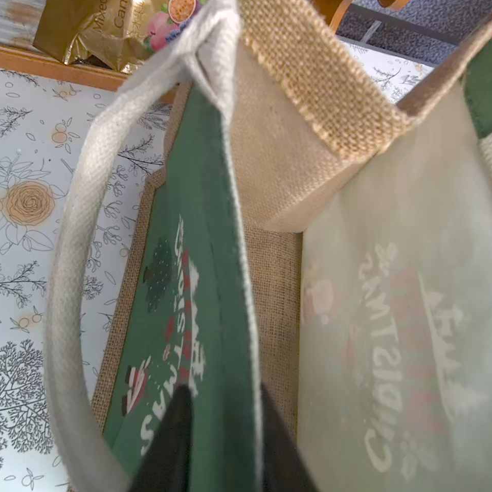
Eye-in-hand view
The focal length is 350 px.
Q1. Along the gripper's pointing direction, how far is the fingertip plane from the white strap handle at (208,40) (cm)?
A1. 3 cm

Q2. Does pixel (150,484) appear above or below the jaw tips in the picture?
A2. Below

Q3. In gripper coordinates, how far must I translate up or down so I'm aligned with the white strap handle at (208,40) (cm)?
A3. 8 cm up

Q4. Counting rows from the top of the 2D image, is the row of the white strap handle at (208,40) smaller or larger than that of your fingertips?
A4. Smaller

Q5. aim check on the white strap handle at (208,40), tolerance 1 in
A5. No

